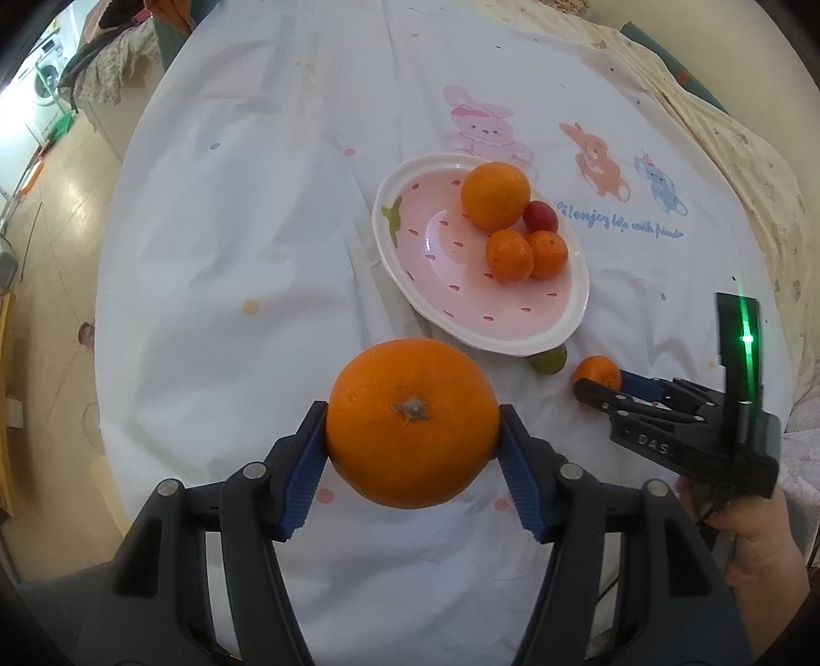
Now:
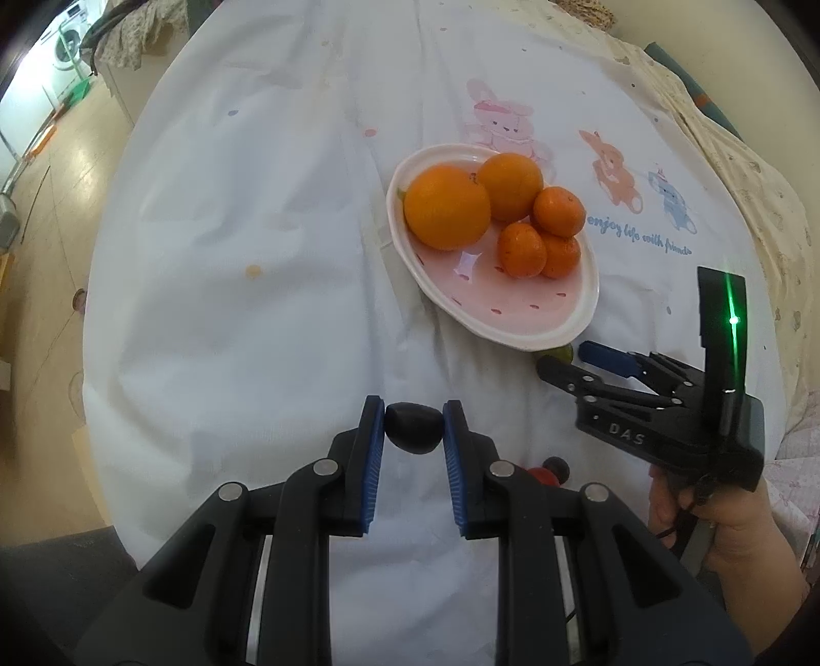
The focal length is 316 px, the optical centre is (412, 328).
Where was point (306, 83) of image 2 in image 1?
[284, 108]
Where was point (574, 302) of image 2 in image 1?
[565, 301]
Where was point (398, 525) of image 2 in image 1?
[408, 530]
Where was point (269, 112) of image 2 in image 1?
[250, 142]
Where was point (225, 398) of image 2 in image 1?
[237, 426]
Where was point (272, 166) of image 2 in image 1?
[258, 198]
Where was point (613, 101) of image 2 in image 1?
[593, 89]
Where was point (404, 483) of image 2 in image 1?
hidden
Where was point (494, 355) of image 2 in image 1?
[488, 362]
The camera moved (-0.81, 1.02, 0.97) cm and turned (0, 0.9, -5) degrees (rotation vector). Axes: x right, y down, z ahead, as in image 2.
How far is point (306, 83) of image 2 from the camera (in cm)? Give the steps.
Same point in image 1: (284, 108)
Lens distortion: too large to triangulate
Estimated depth ~ 23.2 cm
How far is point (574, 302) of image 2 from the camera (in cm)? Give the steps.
Same point in image 1: (565, 301)
Lens distortion: too large to triangulate
Estimated depth ~ 24.3 cm
